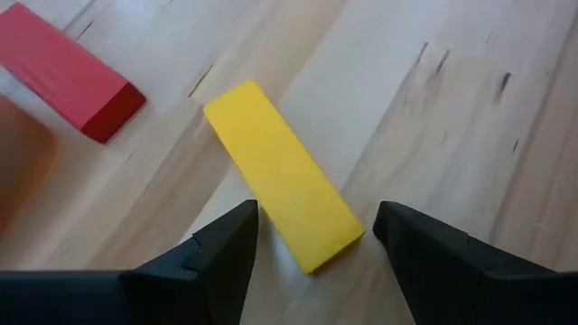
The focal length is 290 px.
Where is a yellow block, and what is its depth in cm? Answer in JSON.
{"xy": [318, 226], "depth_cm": 9.0}
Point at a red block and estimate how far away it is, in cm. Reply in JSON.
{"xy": [79, 86], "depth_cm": 10.9}
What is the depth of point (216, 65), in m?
0.115
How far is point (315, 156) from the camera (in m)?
0.100
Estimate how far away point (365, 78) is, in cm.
10.6
